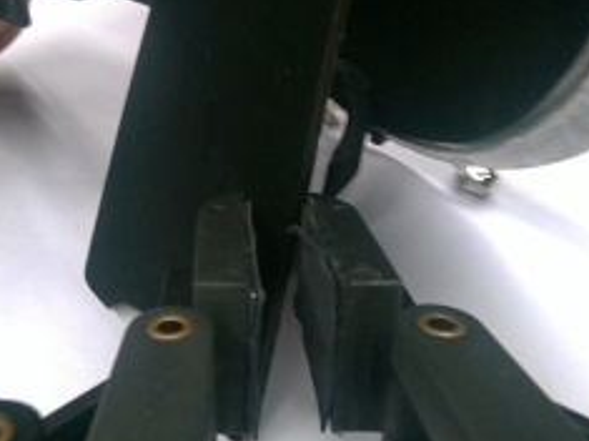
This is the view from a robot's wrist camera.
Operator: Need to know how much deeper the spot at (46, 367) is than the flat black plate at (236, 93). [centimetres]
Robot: Close to 5 cm.
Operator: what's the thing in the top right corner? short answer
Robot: round hollow part, dark inside, grey rim
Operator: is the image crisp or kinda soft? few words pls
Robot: soft, a bit blurry
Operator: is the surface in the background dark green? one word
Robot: no
